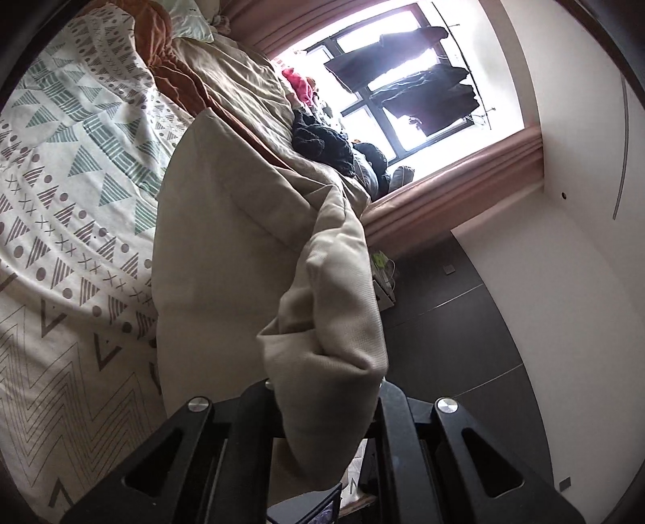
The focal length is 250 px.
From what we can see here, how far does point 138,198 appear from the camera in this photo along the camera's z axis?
318 millimetres

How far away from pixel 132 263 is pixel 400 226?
178.6cm

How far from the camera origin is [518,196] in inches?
70.05

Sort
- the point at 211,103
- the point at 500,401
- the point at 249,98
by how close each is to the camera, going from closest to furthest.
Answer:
1. the point at 211,103
2. the point at 249,98
3. the point at 500,401

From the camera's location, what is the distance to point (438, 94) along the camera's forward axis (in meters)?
1.465

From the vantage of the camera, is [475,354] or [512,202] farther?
[512,202]

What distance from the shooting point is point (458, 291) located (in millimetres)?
1744

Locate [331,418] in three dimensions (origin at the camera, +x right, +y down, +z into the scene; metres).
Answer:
(0.003, 0.040, 0.061)

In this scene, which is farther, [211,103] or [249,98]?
[249,98]

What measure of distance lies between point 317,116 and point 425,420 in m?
1.950

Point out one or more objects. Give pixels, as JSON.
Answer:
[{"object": "bed", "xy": [60, 181]}, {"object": "window", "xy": [367, 129]}, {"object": "beige garment", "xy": [226, 250]}]

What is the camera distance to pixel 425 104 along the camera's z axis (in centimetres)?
153.3

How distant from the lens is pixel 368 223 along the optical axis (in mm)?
1782

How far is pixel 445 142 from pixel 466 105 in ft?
2.694

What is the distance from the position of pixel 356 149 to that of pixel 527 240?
171.6 cm

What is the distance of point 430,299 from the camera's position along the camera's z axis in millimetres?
1860

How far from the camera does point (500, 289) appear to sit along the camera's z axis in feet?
4.990

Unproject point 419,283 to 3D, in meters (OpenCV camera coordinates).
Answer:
(0.837, 0.082, 2.002)
